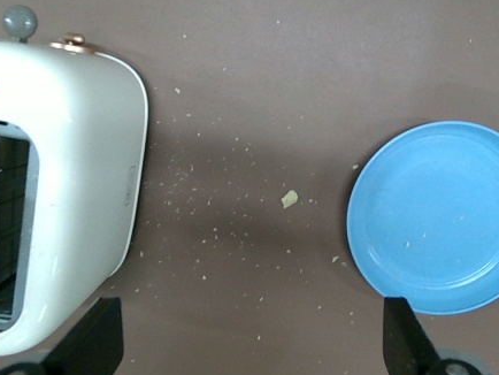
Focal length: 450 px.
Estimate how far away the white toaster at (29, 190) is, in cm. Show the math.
Physical size ≈ 21.1 cm
Edges: (29, 45), (29, 349)
Apparent size = 349 - 45 = 304 px
Depth = focal length × physical size / apparent size = 450 × 21.1 / 304 = 31.2 cm
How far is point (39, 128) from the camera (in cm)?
29.0
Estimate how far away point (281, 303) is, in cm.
47.7
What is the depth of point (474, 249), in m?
0.465
